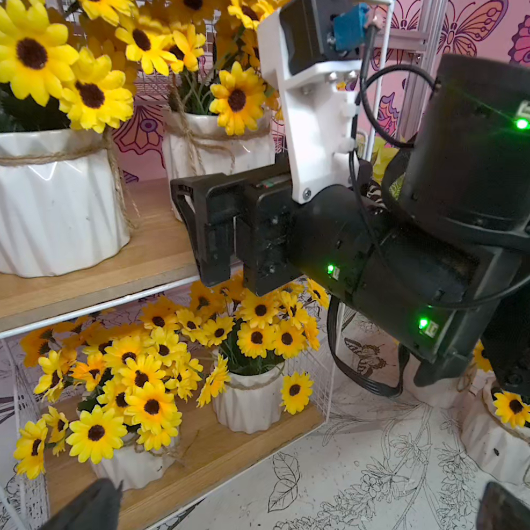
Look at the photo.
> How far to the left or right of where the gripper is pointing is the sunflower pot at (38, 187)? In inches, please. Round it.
Left by 6 in.
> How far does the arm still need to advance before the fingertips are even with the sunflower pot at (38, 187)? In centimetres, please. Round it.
14 cm.
